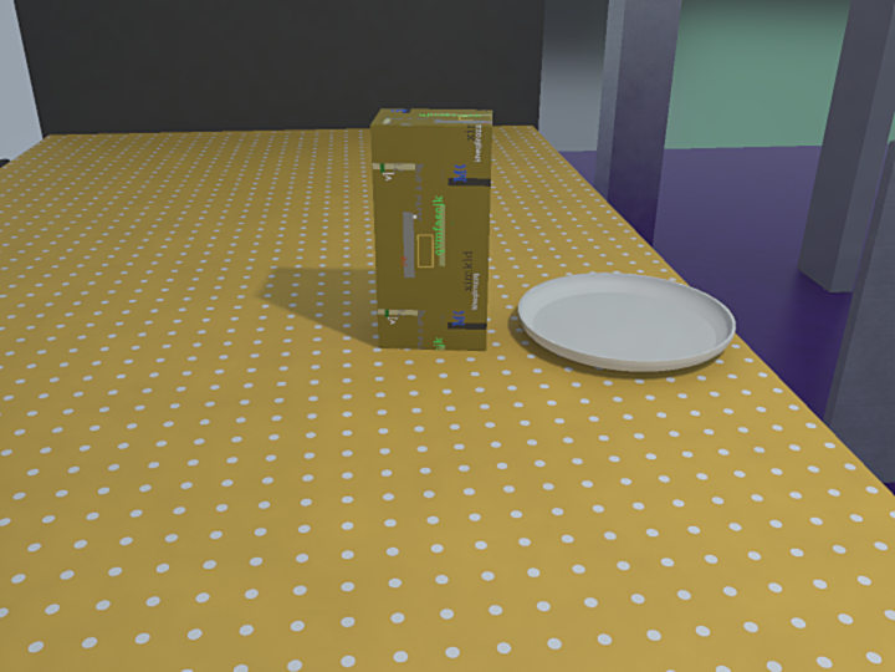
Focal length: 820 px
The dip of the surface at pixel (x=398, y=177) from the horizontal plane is 90°.
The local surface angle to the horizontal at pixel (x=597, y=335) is 0°.
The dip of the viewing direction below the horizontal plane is 26°.
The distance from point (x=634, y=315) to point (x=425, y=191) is 0.226 m.
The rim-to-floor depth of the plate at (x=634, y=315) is 0.014 m.
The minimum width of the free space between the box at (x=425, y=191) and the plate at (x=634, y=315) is 0.026 m.
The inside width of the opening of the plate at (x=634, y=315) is 0.172 m.
